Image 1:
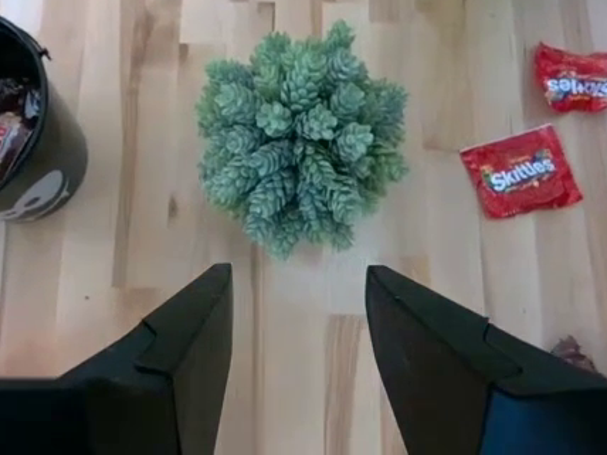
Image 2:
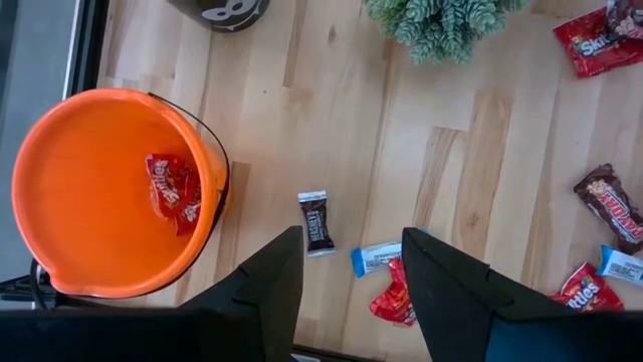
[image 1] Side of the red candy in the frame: right.
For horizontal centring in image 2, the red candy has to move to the left.
